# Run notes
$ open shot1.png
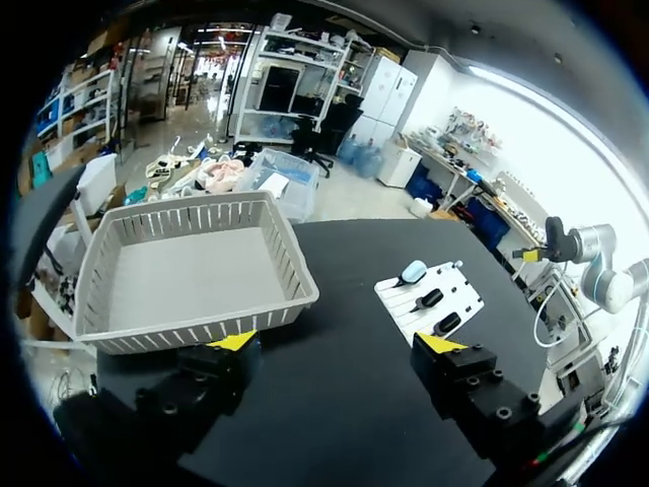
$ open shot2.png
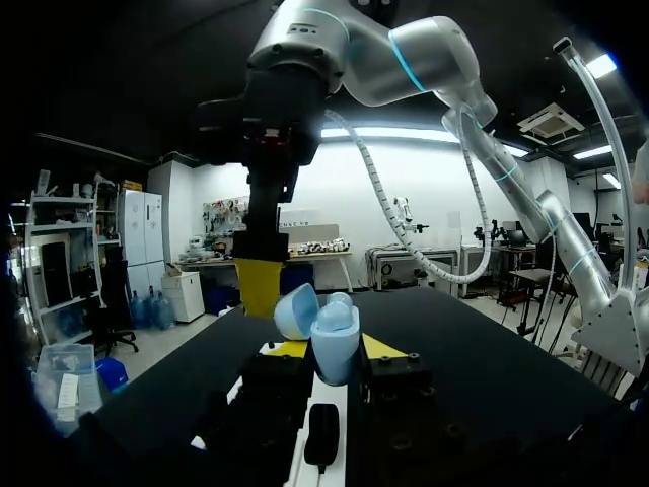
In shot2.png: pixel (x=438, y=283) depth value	10 feet
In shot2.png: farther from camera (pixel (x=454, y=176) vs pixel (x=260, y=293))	pixel (x=454, y=176)
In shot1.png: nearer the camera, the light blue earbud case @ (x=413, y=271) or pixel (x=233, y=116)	the light blue earbud case @ (x=413, y=271)
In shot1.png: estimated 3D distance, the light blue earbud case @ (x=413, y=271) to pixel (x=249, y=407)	1 foot
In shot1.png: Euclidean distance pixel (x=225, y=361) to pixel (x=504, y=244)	11 feet
